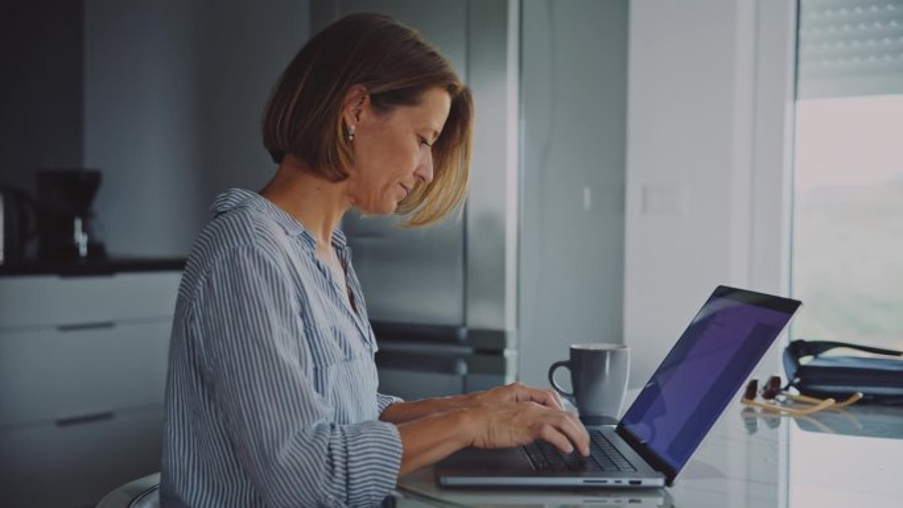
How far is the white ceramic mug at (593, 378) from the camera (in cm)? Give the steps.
Edges: (547, 376), (629, 376)
Real size ≈ 12.1 cm
Size in the image = 629 - 547 = 82 px
Focal length ≈ 970 px
Distance from the camera = focal length · real size / size in the image = 970 · 12.1 / 82 = 143.1 cm
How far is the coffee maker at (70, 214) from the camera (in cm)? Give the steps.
Edges: (71, 167), (71, 259)
Real size ≈ 35.2 cm
Size in the image = 259 - 167 = 92 px
Distance from the camera = focal length · real size / size in the image = 970 · 35.2 / 92 = 371.1 cm
